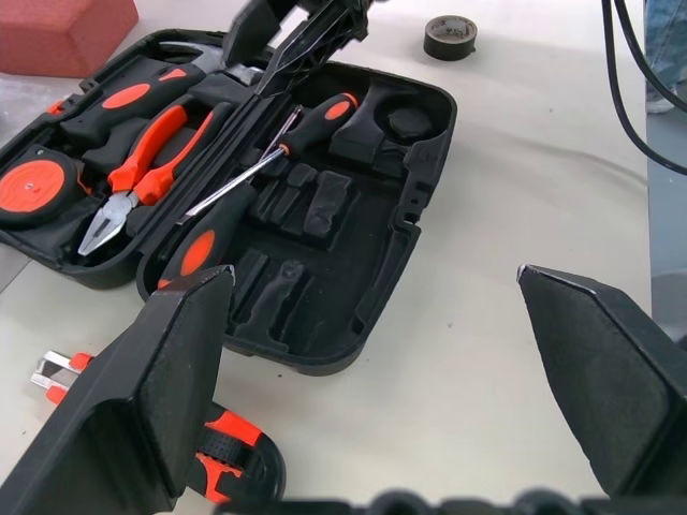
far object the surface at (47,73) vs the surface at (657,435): the surface at (47,73)
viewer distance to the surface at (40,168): 11 in
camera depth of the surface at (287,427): 8 in
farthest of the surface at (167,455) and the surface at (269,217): the surface at (269,217)
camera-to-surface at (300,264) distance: 10 in
